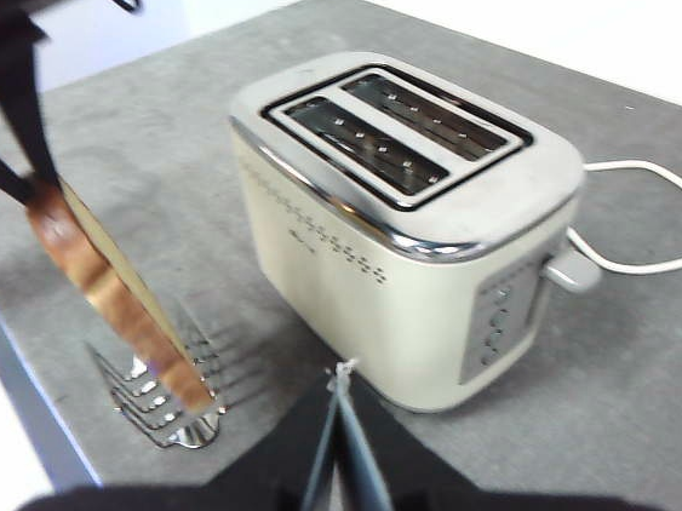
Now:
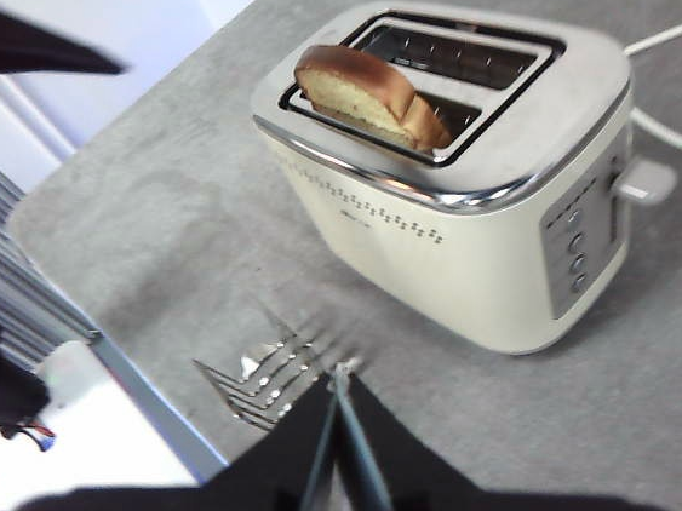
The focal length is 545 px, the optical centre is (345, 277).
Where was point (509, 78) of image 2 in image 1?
[479, 153]
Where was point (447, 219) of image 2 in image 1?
[396, 261]
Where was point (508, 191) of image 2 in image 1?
[457, 250]
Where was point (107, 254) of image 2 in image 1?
[15, 212]
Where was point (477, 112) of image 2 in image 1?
[446, 173]
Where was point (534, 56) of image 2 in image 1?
[505, 141]
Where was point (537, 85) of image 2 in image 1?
[501, 166]
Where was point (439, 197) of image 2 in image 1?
[394, 238]
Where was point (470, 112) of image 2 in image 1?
[438, 171]
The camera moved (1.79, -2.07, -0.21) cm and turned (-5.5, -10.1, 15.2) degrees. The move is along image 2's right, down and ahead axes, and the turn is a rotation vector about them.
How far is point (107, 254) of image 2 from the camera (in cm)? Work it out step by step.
In image 1: (15, 212)
Lens distortion: small
Without the rotation = (15, 212) rotated by (5.5, 10.1, -15.2) degrees = (120, 237)
Disparity in y = 237 - 254 = -17 px
Pixels from centre = 237 - 277 = -40 px
Depth = (focal length × move down - pixels from centre × move ahead) / disparity = (545 × (-2.07) - (-40) × (-0.21)) / (-17) = (-1128.15 - 8.4) / (-17) = -1136.55 / (-17) = 66.9 cm
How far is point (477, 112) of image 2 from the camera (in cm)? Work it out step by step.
In image 1: (446, 173)
Lens distortion: small
Without the rotation = (446, 173) rotated by (5.5, 10.1, -15.2) degrees = (512, 74)
Disparity in y = 74 - 112 = -38 px
Pixels from centre = 74 - 277 = -203 px
Depth = (focal length × move down - pixels from centre × move ahead) / disparity = (545 × (-2.07) - (-203) × (-0.21)) / (-38) = (-1128.15 - 42.63) / (-38) = -1170.78 / (-38) = 30.8 cm
